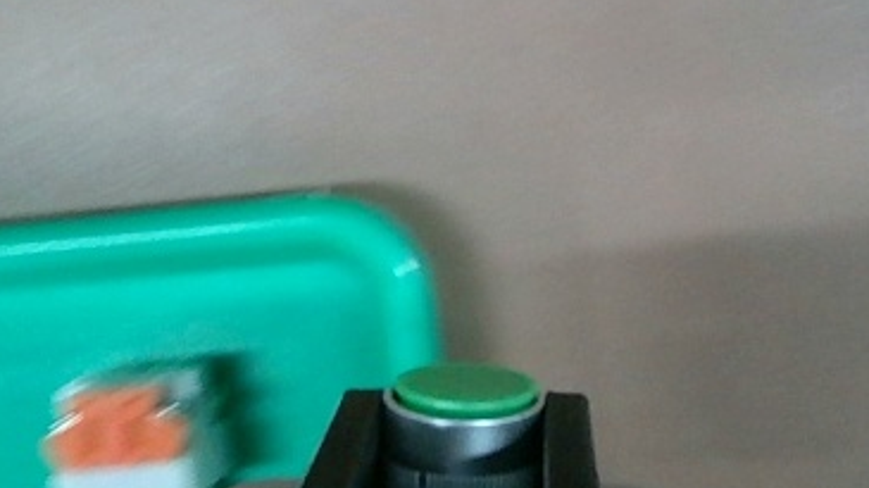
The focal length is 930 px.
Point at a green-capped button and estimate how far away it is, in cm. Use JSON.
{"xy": [460, 391], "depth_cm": 15.3}
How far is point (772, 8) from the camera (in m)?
0.252
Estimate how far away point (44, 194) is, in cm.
26.4
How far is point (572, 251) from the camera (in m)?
0.259
